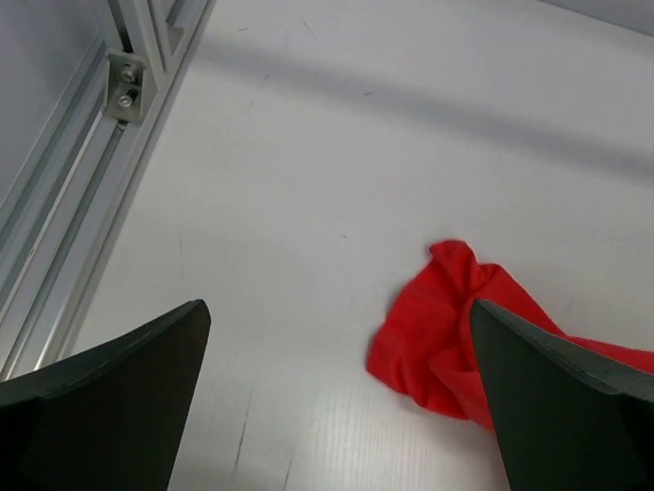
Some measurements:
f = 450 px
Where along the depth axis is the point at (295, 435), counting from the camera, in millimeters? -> 362 millimeters.
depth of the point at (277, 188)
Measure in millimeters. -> 449 millimeters.
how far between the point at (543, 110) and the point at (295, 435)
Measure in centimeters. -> 47.7 centimeters.
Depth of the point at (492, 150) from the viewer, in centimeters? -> 51.3 centimeters.
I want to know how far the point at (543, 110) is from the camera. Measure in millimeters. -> 553 millimeters.
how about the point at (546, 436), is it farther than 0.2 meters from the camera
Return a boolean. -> False
